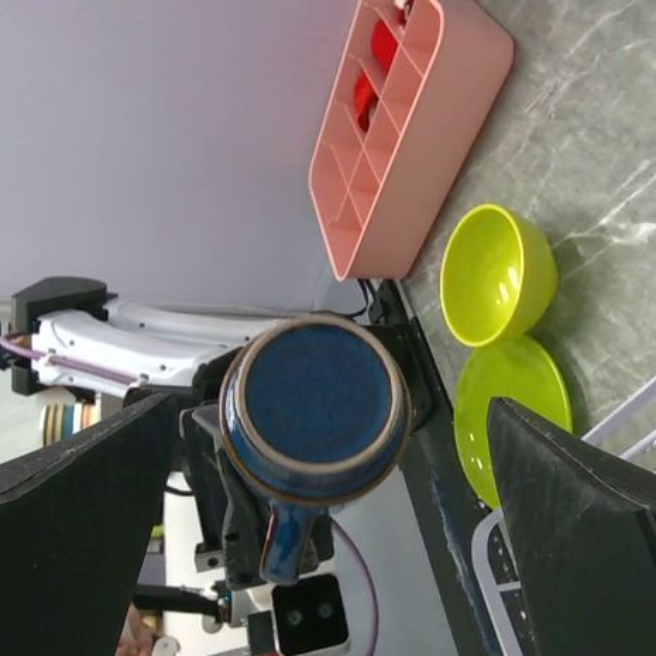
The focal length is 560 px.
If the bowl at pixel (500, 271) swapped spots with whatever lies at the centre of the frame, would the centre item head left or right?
right
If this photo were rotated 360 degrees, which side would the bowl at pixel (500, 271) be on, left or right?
right
